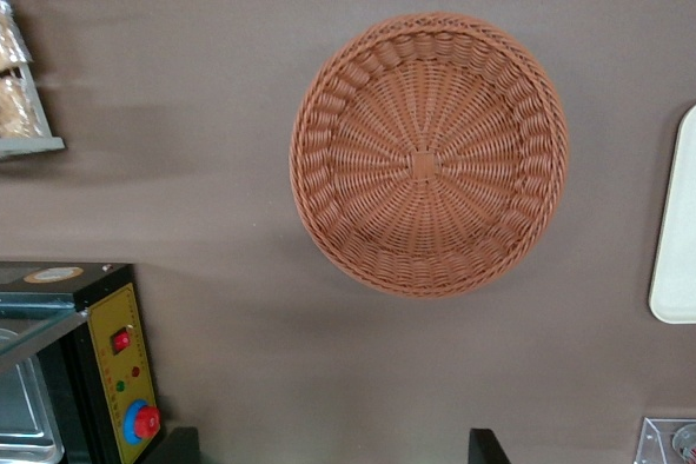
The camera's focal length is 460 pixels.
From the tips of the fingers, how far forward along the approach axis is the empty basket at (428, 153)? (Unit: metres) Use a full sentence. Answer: Along the tool axis, the empty basket at (428, 153) sits beyond the tool tip by 0.383 metres.
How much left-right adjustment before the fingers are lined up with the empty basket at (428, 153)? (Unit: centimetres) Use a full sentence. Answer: With respect to the gripper tips, the lateral displacement of the empty basket at (428, 153) is 7.8 centimetres to the right.
